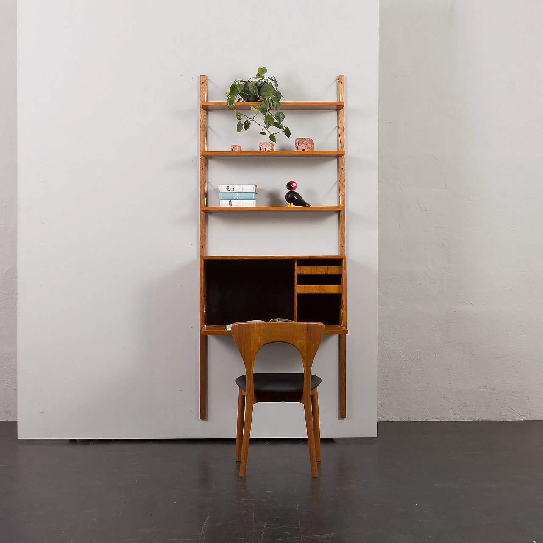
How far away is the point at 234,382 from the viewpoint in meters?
3.45

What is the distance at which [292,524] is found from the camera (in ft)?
7.27

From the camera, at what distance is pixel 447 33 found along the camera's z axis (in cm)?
386

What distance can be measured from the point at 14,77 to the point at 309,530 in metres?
3.87

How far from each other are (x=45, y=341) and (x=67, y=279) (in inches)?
17.9

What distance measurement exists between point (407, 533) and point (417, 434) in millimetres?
1446

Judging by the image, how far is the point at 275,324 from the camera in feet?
8.68

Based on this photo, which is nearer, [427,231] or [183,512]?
[183,512]

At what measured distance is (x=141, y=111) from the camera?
3398mm

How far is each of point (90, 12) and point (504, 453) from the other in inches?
157

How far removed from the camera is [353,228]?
3422 mm

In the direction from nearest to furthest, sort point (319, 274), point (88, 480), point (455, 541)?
1. point (455, 541)
2. point (88, 480)
3. point (319, 274)

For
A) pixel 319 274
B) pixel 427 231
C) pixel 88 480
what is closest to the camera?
pixel 88 480

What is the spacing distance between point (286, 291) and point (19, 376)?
6.34ft

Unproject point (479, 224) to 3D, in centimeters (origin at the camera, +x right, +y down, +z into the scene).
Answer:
(163, -37, 387)

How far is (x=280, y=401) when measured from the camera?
270 cm

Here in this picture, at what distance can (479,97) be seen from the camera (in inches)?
152

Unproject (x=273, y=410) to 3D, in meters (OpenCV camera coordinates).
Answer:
(0.01, 0.97, 3.44)

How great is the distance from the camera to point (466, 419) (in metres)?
3.88

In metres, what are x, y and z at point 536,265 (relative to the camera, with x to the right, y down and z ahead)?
(2.08, -0.05, 3.88)

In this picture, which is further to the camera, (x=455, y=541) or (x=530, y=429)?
(x=530, y=429)

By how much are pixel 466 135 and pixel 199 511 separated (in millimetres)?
3268
